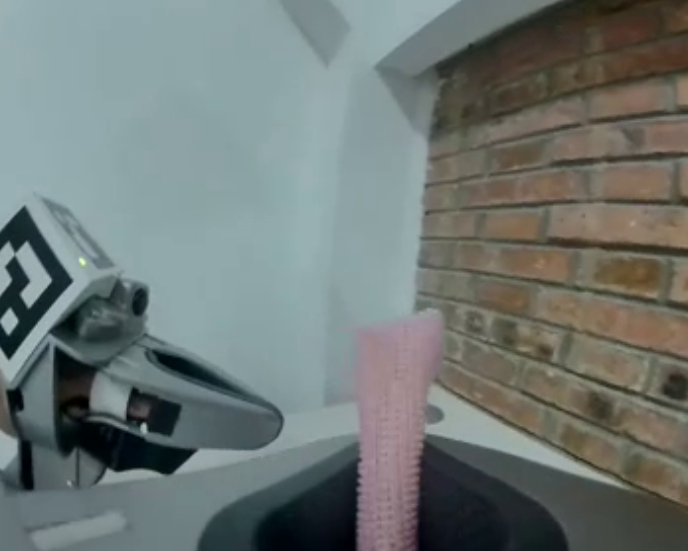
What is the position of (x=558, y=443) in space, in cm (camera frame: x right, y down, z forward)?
(30.2, 24.5, 32.3)

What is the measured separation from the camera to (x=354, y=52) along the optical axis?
56.0 cm

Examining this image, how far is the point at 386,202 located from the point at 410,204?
0.190ft

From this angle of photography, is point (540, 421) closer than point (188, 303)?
Yes

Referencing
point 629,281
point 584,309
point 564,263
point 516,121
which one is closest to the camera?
point 629,281

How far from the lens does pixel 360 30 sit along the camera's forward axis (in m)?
0.543

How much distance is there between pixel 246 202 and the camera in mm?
656

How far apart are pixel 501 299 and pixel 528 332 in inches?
2.92

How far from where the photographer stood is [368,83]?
0.578 m

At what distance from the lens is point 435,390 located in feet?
1.795

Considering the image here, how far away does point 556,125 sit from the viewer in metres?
0.353

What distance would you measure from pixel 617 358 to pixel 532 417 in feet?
0.537

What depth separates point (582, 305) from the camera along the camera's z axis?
0.317 m

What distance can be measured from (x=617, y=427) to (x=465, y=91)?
2.115ft

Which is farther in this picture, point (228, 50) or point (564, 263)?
point (228, 50)

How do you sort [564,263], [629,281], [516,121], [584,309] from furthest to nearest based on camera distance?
[516,121] → [564,263] → [584,309] → [629,281]

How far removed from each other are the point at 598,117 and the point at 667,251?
20.8cm

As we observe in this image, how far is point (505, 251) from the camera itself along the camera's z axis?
43.8 centimetres

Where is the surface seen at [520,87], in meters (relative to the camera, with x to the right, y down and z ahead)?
(0.288, -0.328, 0.406)

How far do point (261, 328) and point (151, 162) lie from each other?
0.439 meters

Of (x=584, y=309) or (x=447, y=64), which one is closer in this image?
(x=584, y=309)

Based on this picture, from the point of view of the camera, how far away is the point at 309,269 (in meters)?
0.675

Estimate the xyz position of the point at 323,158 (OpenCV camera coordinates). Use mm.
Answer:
(-49, -255, 639)
